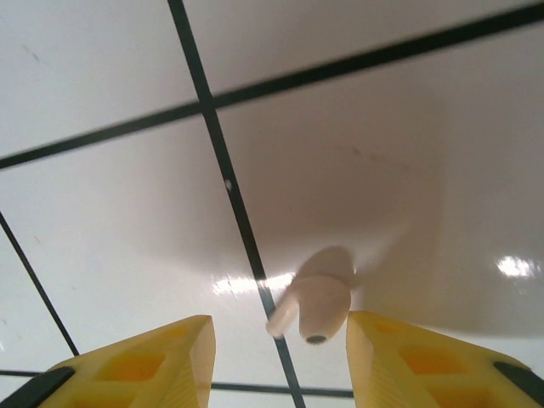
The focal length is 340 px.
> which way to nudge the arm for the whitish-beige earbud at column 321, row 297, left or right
right
